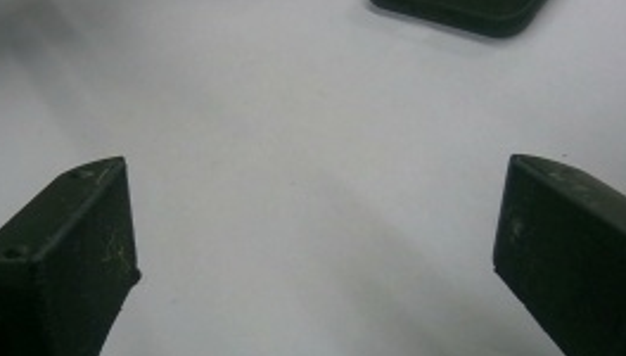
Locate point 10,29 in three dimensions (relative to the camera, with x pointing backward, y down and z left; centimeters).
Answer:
(-34.1, -10.1, 20.7)

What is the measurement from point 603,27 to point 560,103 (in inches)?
1.63

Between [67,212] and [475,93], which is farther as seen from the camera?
[475,93]

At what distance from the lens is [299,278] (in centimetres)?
17.2

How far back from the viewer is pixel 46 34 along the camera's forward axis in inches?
12.68

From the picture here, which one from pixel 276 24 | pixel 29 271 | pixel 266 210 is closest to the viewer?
pixel 29 271

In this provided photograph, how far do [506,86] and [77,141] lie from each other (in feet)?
0.642

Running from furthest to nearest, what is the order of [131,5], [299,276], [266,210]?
1. [131,5]
2. [266,210]
3. [299,276]

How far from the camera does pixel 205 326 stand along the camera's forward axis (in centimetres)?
17.0

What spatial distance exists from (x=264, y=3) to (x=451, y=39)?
10.5cm

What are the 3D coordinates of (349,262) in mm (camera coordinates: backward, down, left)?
(-171, 28, -12)

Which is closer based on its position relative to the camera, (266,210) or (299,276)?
(299,276)

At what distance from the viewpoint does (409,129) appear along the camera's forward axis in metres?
0.198

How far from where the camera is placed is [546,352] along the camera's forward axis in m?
0.140

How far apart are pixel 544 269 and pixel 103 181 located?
79 millimetres

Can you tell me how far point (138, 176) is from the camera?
8.74 inches

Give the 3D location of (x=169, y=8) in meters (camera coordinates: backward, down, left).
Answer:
(-0.298, -0.098, 0.084)

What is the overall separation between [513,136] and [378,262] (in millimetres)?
66

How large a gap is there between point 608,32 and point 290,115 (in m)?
0.124

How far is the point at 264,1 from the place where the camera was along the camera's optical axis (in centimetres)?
27.6

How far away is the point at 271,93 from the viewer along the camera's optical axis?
23.1 cm

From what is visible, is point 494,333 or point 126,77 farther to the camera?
point 126,77

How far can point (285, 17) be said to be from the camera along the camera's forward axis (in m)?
0.262
